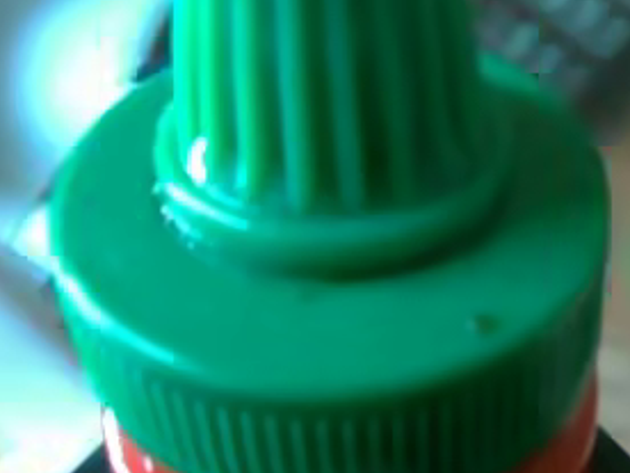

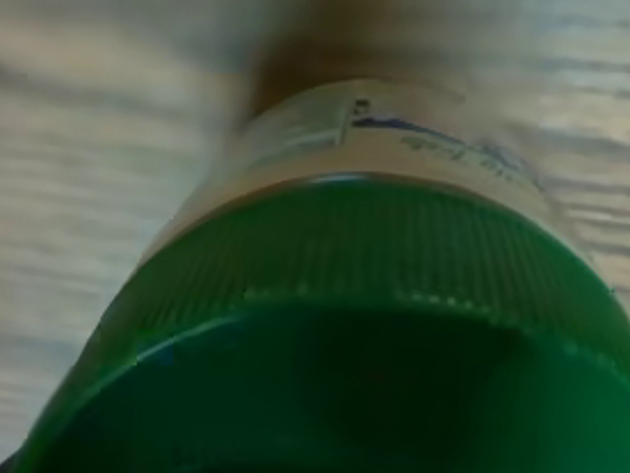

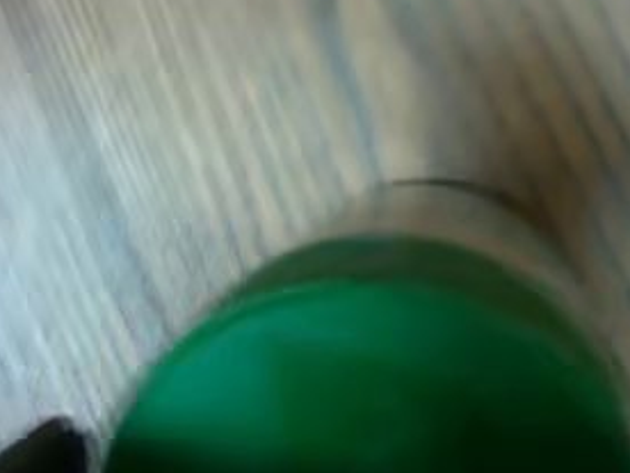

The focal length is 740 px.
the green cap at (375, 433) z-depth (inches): 2.9
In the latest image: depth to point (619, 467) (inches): 2.8
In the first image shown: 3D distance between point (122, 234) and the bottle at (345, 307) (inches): 0.8
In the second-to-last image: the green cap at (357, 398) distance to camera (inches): 2.3
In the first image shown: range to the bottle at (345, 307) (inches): 2.2
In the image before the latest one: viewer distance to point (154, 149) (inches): 6.2
